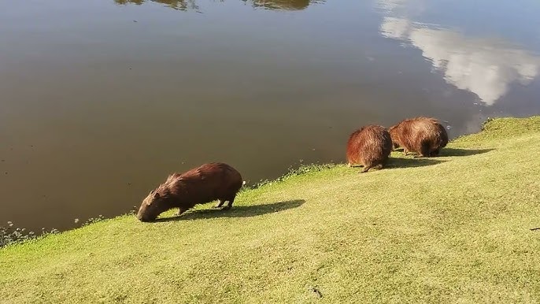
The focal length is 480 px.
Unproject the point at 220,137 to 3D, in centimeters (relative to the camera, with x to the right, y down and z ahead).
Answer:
(-124, -37, 1204)

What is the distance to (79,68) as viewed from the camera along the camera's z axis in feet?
49.7

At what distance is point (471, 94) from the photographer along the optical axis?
1623 centimetres

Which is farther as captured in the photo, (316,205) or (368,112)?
(368,112)

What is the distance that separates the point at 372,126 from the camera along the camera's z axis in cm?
961

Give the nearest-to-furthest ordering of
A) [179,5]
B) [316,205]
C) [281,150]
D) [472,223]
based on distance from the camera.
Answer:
[472,223] → [316,205] → [281,150] → [179,5]

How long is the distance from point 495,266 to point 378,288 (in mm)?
1247

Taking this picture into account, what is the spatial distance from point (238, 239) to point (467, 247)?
2.75 meters

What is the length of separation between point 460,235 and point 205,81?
10898 mm

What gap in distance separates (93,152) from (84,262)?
535cm

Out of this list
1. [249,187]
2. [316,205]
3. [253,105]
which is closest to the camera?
[316,205]

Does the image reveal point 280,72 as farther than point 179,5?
No

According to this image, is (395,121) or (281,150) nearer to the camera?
(281,150)

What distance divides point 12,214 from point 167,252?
4.33 metres

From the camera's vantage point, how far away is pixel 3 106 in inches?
481

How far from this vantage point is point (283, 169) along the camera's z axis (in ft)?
36.0

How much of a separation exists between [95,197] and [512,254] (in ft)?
25.0

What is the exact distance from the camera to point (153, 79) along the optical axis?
14.8 metres

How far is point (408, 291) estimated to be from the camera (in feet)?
15.3

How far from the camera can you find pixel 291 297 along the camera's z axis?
4797mm

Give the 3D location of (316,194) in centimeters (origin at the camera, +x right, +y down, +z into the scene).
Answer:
(79, 72, 805)

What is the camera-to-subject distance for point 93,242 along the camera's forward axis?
7.00m

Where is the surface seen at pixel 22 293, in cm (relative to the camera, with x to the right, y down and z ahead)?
(-283, 162, 545)
